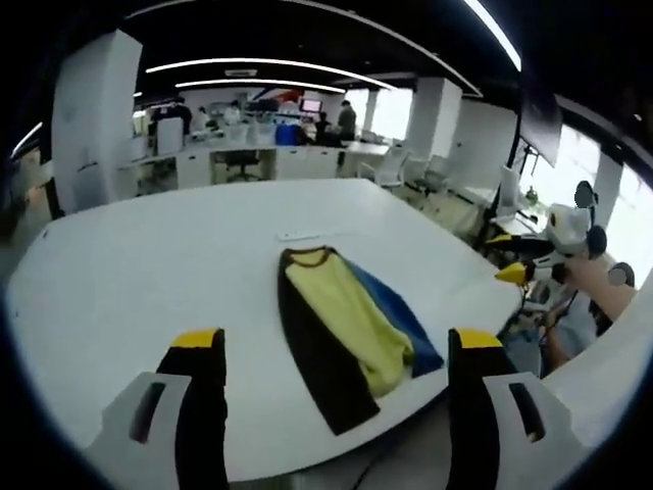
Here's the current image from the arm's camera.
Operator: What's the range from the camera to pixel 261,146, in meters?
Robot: Its depth is about 2.174 meters.
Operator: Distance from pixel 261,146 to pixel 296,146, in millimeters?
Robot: Best guess: 411 millimeters.
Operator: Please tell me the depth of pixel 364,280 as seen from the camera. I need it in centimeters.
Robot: Close to 51.9 centimeters.
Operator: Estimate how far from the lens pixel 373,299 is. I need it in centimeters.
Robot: Pixel 373,299 sits about 45.8 centimeters away.
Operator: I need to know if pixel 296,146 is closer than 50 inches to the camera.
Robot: No
